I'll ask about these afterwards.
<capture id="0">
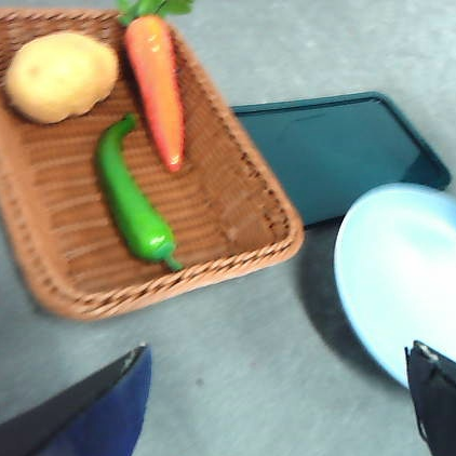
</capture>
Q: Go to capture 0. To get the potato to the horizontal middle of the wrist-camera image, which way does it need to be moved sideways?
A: right
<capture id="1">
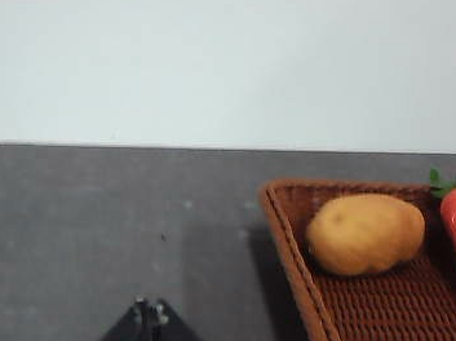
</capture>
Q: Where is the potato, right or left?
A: right
